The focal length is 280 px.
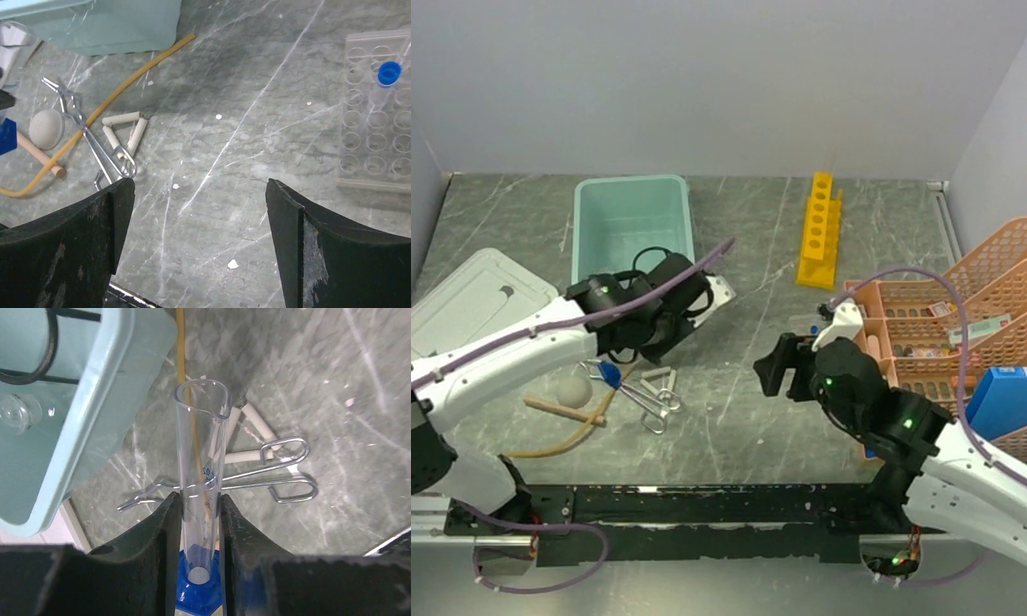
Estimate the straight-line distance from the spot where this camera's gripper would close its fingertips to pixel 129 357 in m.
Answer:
0.107

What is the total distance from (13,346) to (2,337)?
1.7 cm

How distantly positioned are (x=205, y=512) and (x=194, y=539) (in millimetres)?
14

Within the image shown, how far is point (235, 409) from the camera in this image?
0.282m

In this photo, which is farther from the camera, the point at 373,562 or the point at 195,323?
the point at 195,323

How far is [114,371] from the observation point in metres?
0.156

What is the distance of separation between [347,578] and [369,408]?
261 millimetres

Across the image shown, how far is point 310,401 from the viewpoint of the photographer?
0.853ft

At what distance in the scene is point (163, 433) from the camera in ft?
1.040

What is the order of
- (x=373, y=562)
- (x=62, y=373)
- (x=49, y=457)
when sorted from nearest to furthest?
(x=373, y=562), (x=49, y=457), (x=62, y=373)

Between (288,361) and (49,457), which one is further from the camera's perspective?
(49,457)

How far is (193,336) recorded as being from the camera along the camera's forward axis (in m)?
0.271

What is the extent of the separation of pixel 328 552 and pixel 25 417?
1.118 feet

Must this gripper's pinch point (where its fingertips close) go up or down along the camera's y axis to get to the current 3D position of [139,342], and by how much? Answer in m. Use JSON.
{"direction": "up", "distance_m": 0.100}

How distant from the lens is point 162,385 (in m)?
0.297

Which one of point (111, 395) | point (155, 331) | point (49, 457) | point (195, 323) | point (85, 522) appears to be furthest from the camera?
point (85, 522)

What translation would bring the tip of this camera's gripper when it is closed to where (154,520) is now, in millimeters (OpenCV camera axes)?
(-17, 3, -49)

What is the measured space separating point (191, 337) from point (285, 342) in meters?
0.090

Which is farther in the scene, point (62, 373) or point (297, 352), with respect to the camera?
point (62, 373)

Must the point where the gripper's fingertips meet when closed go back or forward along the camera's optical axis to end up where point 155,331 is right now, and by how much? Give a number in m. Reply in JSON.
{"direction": "forward", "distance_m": 0.067}

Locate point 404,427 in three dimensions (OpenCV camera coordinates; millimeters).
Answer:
(181, -31, 244)

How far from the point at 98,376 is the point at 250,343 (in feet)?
0.523

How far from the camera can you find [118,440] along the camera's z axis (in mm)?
301

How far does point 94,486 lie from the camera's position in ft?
1.226

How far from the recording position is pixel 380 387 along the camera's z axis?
23.9 centimetres

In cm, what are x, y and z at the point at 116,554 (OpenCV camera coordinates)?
(-2.2, 2.3, 6.9)

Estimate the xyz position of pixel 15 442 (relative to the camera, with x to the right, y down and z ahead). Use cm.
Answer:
(-20.2, -2.1, 29.8)
